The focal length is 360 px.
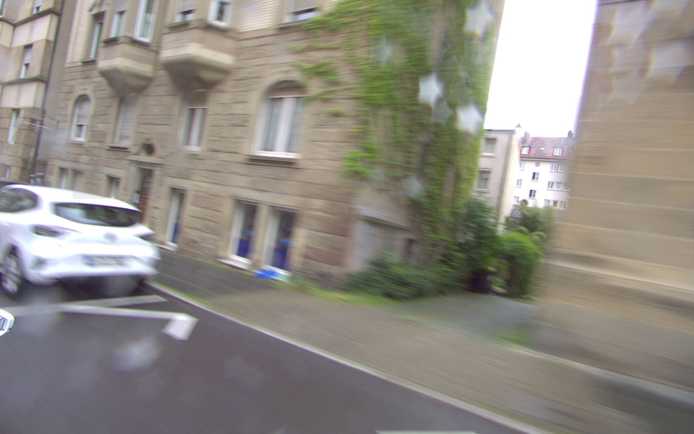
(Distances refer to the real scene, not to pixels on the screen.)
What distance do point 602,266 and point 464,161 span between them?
37.1 feet

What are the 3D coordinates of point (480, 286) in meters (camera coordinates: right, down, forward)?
(6.60, 2.89, 17.79)

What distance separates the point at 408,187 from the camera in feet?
34.0

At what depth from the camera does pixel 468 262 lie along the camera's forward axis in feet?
54.0

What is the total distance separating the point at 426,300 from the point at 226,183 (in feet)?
21.7

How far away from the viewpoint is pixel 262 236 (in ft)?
28.4

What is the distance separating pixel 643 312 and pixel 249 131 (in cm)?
861

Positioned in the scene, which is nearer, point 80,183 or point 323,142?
point 323,142

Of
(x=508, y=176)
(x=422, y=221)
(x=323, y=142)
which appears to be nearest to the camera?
(x=323, y=142)

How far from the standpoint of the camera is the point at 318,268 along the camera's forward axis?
7.65 m

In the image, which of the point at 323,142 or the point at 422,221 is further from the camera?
the point at 422,221

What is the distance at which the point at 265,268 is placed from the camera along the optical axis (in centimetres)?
887

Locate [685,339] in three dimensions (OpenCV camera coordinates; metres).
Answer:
(4.36, 1.41, 4.62)

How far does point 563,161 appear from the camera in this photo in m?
6.05

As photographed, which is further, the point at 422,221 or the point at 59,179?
the point at 59,179

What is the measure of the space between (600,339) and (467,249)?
10.9 meters

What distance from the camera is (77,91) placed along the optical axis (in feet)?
48.1

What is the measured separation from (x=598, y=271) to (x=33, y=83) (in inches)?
935

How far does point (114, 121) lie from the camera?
508 inches

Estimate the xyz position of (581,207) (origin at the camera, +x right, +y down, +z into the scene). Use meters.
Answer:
(3.50, -0.27, 5.37)

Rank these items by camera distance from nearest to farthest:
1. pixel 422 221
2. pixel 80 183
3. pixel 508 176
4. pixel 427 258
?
pixel 422 221, pixel 427 258, pixel 80 183, pixel 508 176

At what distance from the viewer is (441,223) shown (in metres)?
13.6

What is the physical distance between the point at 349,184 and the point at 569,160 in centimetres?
404
